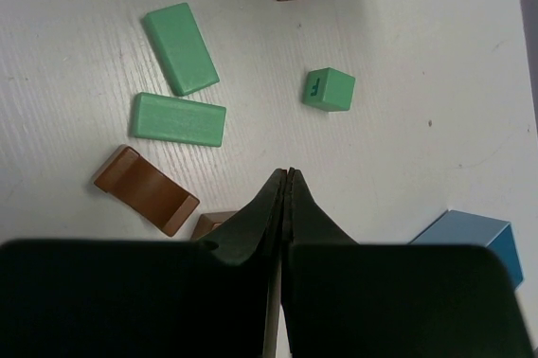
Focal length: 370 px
(1) If the green rectangular block at (171, 28) should be pushed toward the green cube at (329, 87), do the fingers go on its right or left side in the camera image?
Solution: Left.
(2) Suppose two grippers wait at opposite side edges of the image. Which one, right or left, has the shorter reach to the green rectangular block at (171, 28)?
Solution: Left.
(3) If this photo were mirrored left-to-right, would the green cube at (329, 87) then appear to the right of the brown block at (127, 177)?
Solution: No.
(4) Is a rightward sweep from the image centre the one that risks meeting the brown block at (127, 177)?
Solution: No.
(5) Cropping away the upper part of the picture bit by bit, which of the brown block at (127, 177) or the green rectangular block at (171, 28) is the last to remain?
Solution: The brown block.
